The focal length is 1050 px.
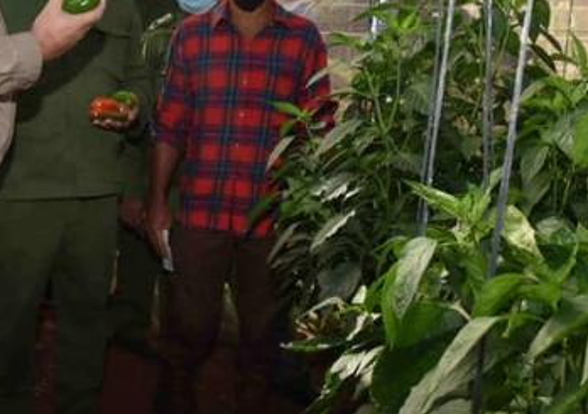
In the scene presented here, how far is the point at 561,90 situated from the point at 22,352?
2.22 m

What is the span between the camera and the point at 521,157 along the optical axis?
2.24 meters

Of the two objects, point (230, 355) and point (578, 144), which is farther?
point (230, 355)

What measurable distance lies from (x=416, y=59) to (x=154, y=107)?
1.68m

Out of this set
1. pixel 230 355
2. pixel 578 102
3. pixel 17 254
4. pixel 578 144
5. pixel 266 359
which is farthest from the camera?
pixel 230 355

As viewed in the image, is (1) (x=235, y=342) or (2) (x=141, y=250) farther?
(1) (x=235, y=342)

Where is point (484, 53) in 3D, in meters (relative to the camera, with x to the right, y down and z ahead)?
(0.45, -0.37, 2.52)

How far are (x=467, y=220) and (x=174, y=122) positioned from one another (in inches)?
99.0

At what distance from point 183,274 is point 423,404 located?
9.40 feet

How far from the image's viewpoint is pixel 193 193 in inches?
156

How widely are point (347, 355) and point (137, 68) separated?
7.44 ft

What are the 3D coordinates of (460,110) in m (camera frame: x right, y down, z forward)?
(0.43, -0.25, 2.78)

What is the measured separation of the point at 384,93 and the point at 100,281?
142cm

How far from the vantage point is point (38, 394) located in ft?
15.5

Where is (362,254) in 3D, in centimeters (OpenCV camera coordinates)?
(17, 12, 267)

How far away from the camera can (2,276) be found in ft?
11.7

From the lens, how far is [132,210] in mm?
4093

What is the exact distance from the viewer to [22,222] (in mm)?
3545

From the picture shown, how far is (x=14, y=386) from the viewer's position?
3.64m

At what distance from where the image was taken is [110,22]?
3.72 meters

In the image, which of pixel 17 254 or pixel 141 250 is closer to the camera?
pixel 17 254

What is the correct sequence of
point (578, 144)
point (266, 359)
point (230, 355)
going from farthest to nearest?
point (230, 355)
point (266, 359)
point (578, 144)

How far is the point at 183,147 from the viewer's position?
4.04m
